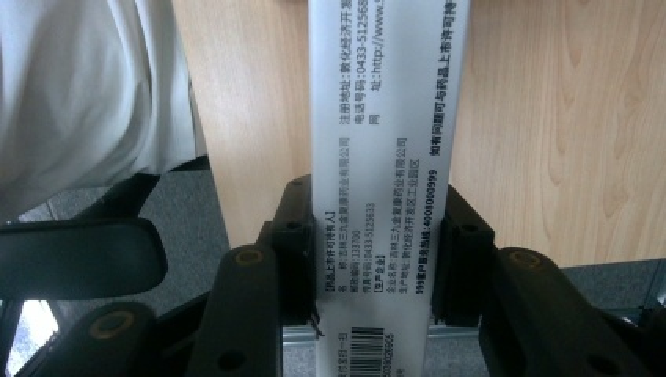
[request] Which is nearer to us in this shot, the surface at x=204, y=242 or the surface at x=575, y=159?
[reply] surface at x=575, y=159
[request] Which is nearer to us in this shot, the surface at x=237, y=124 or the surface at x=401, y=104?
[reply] surface at x=401, y=104
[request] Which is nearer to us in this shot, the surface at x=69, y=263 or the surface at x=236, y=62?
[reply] surface at x=236, y=62
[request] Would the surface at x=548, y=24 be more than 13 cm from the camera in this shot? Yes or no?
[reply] yes
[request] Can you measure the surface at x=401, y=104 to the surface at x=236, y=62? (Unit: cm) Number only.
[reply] 26.6
